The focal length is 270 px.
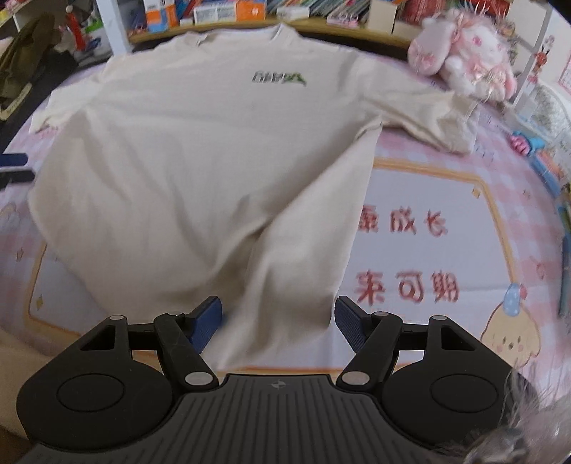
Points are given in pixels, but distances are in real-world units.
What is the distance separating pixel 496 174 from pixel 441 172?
0.111 metres

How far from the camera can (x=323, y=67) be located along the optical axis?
34.9cm

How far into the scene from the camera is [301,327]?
150 millimetres

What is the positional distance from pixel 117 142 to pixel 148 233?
155 millimetres

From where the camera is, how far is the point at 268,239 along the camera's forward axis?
6.44 inches

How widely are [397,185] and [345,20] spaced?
0.423 metres

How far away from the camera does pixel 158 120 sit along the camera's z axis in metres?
0.286

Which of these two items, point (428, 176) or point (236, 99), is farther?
point (236, 99)

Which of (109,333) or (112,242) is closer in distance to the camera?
(109,333)

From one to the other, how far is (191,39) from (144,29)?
14.7 cm

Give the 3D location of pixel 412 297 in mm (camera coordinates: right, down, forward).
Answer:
(107, 48, 189)

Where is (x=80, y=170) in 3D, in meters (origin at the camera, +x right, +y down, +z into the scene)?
(-0.240, -0.082, 0.252)

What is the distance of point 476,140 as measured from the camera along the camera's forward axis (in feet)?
0.953

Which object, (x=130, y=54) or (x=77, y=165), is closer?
(x=77, y=165)

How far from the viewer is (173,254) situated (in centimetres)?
20.2

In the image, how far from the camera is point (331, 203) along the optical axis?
182 mm

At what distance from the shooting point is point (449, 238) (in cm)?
21.5

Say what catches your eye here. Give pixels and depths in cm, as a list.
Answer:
- bookshelf (249, 11): 37.4 cm
- pink plush rabbit (464, 60): 29.6 cm
- pink checked table mat (410, 199): 23.4 cm
- small green chest logo (291, 78): 32.6 cm
